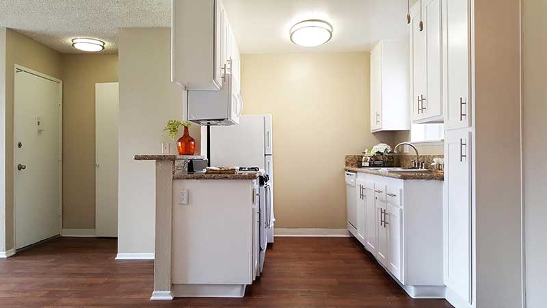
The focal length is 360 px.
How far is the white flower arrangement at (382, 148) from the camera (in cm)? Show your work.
Opposite edges: (371, 150), (392, 149)
Real size ~ 25.1 cm
Size in pixels = sqrt((392 - 371)**2 + (150 - 149)**2) = 21 px
Depth = focal length * real size / size in pixels = 360 * 25.1 / 21 = 430.3 cm
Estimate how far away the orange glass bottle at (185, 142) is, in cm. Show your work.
Opposite edges: (186, 125), (186, 155)
Real size ~ 28.0 cm
Size in pixels = 155 - 125 = 30 px
Depth = focal length * real size / size in pixels = 360 * 28.0 / 30 = 336.0 cm
